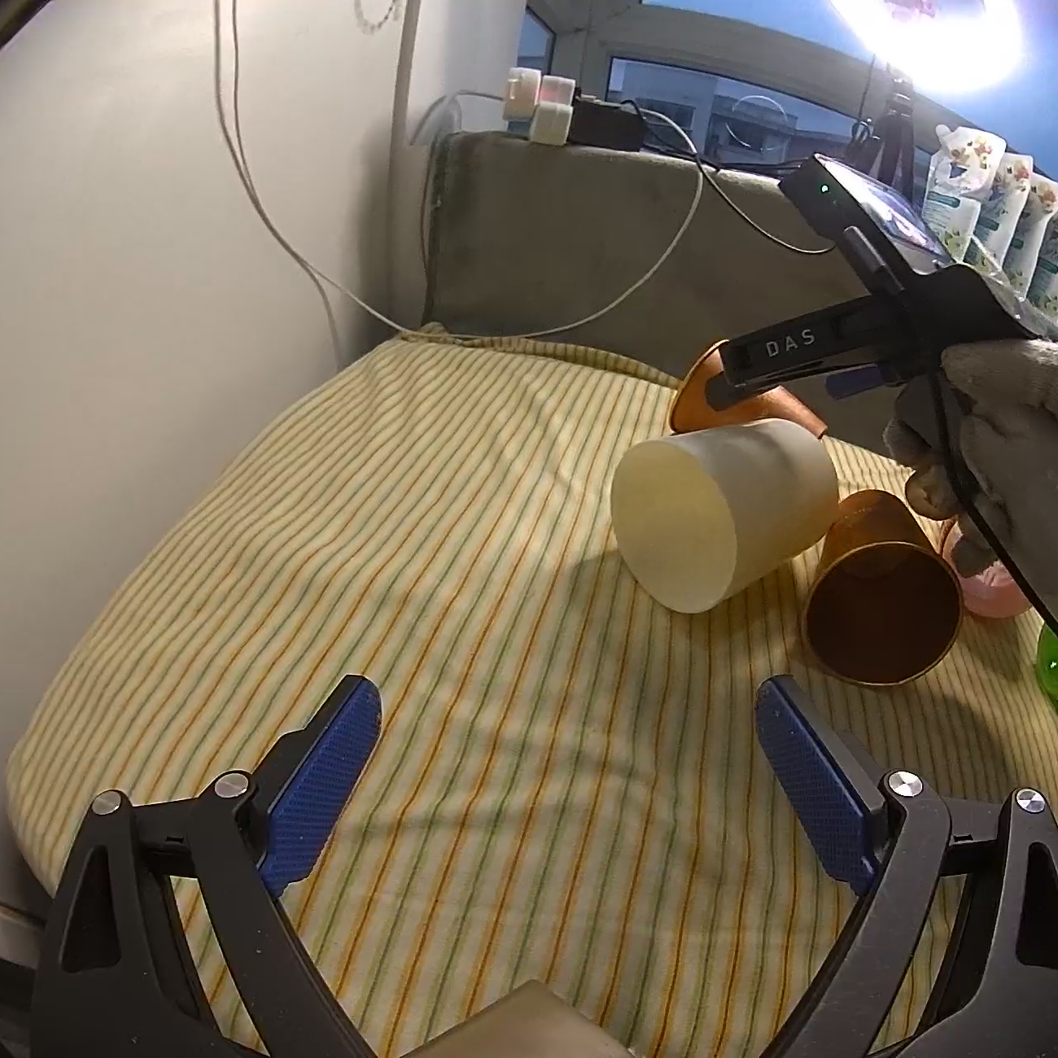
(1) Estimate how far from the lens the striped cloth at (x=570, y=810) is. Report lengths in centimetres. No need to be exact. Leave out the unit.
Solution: 14
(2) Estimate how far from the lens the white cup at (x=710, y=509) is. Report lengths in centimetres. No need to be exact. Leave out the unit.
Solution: 18
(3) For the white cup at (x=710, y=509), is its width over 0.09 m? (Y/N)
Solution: N
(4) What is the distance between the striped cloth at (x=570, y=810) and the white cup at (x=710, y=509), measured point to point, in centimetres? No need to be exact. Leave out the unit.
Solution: 12
